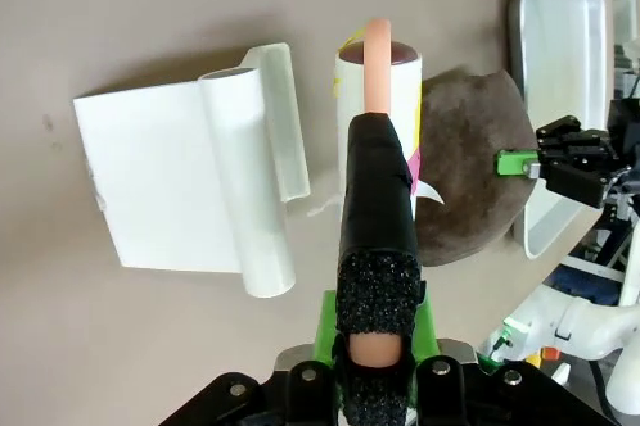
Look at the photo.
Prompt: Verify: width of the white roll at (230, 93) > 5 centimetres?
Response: no

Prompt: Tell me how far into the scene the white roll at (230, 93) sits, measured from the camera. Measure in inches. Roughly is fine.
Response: 7

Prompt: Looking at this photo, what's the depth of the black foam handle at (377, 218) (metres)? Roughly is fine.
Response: 0.12

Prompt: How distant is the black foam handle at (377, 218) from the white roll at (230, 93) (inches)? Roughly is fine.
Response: 4

